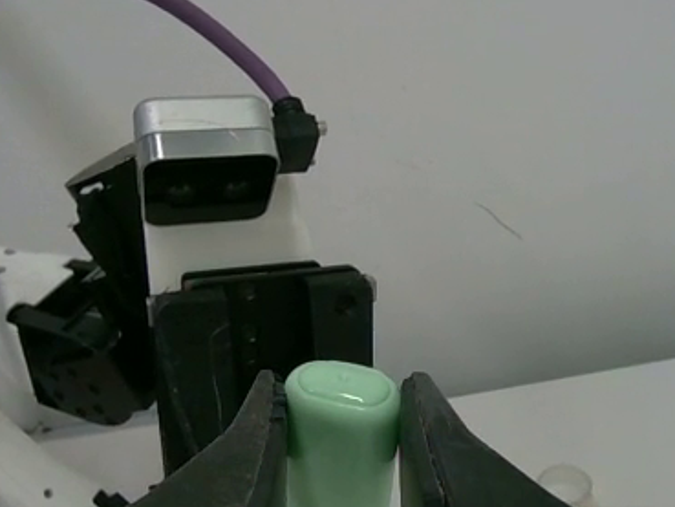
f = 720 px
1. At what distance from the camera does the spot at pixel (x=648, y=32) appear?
70.6 centimetres
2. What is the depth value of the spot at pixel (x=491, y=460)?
9.5 centimetres
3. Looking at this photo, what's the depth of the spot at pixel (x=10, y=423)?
50.3 centimetres
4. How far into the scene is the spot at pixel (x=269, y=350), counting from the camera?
24.4 centimetres
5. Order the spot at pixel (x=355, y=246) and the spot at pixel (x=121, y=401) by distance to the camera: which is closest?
the spot at pixel (x=121, y=401)
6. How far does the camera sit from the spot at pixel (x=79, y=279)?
34.8 centimetres
